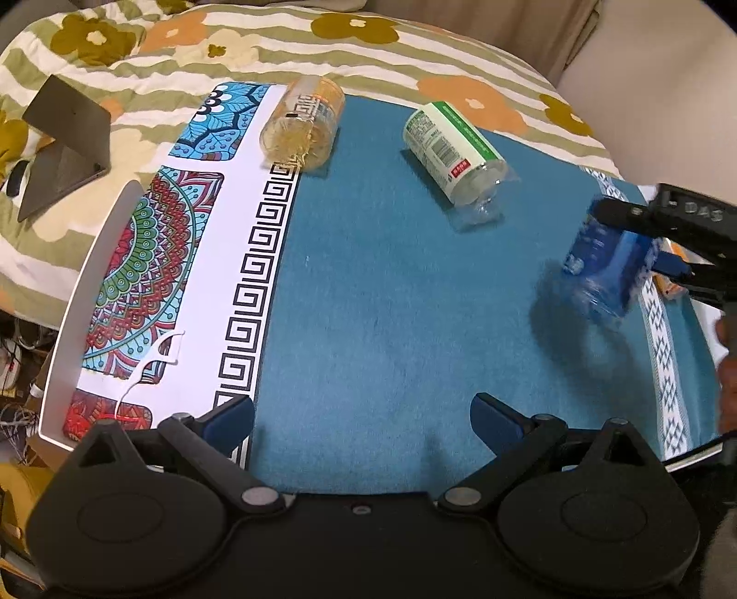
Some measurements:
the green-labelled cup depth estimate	25 cm
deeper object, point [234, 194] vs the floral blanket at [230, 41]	the floral blanket at [230, 41]
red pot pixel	no red pot in this image
